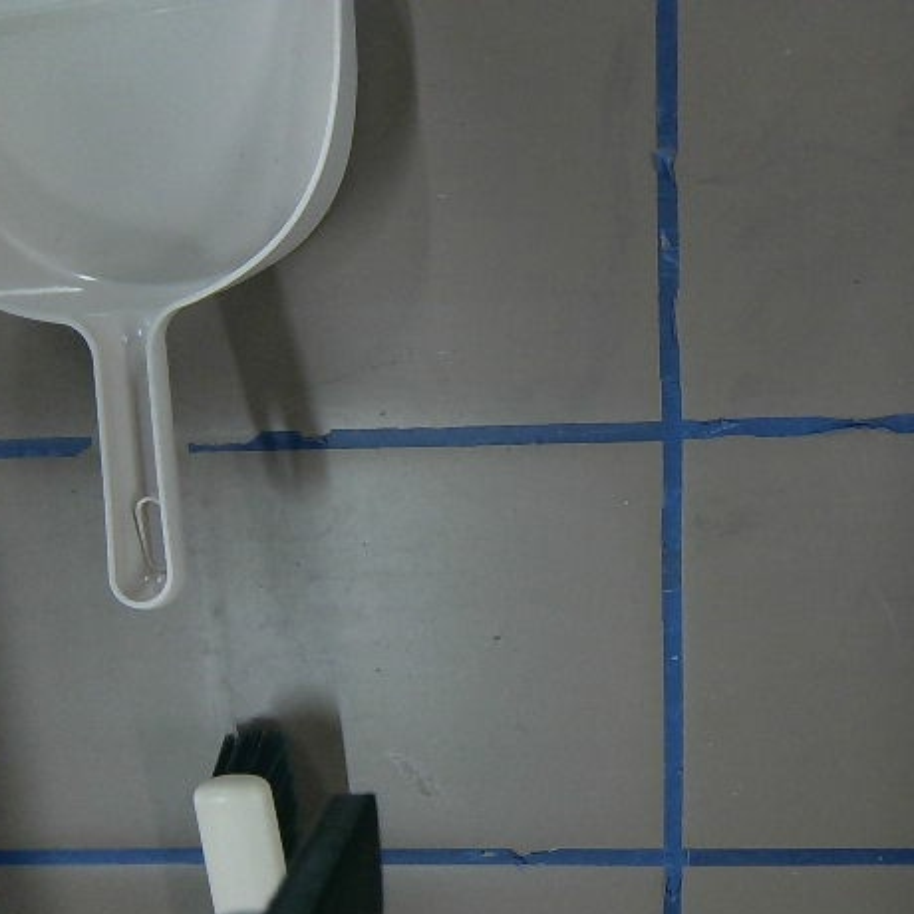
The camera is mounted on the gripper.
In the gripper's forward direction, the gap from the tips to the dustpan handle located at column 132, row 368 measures 10 in.
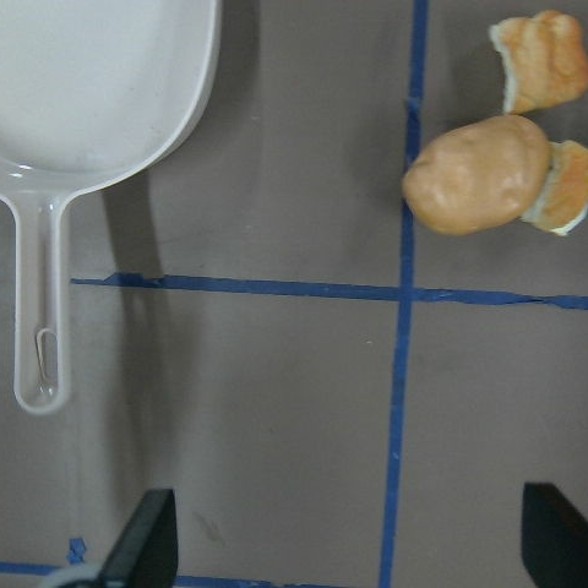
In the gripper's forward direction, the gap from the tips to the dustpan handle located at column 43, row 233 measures 7 in.
